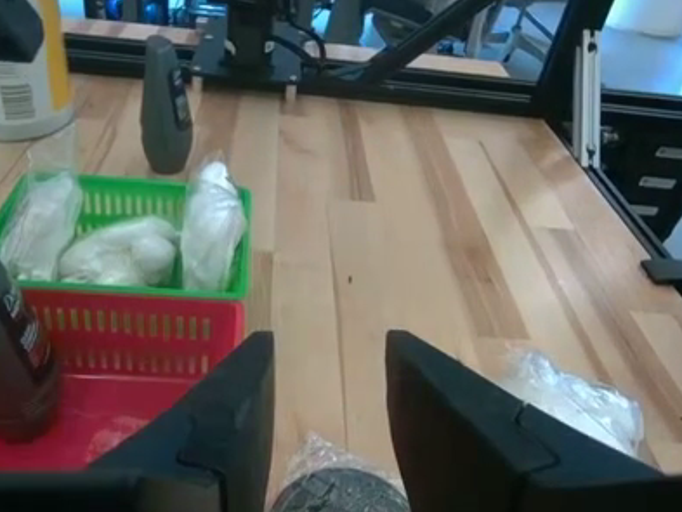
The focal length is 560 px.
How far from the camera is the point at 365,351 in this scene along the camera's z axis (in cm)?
36.1

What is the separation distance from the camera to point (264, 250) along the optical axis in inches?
16.65

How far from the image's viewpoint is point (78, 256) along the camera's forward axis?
327mm

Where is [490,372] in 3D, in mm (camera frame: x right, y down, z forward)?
(93, 73, 364)

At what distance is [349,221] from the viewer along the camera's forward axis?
470mm

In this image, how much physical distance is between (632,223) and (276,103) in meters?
0.378

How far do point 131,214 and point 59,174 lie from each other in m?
0.061

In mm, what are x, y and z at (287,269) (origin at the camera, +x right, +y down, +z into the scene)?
(-40, 10, 409)

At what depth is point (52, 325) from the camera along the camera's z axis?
0.945 ft

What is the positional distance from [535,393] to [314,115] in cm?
40.3

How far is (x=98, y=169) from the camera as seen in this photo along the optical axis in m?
0.472

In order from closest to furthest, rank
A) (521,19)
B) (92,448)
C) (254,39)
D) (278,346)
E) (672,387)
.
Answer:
(92,448) → (278,346) → (672,387) → (254,39) → (521,19)

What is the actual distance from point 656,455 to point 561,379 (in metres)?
0.073

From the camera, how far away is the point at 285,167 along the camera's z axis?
1.714 feet

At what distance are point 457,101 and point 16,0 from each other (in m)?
0.537

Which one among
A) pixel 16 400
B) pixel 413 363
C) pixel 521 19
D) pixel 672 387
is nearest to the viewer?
pixel 413 363

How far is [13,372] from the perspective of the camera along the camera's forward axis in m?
0.232

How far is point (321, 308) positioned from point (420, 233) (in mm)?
130

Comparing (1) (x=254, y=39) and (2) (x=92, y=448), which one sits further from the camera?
(1) (x=254, y=39)

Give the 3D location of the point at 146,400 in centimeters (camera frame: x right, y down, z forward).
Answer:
(-10.8, 8.0, 30.3)

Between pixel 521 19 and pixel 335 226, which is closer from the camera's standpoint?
pixel 335 226

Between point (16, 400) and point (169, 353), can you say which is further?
point (169, 353)

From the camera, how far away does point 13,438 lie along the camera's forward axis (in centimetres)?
25.7
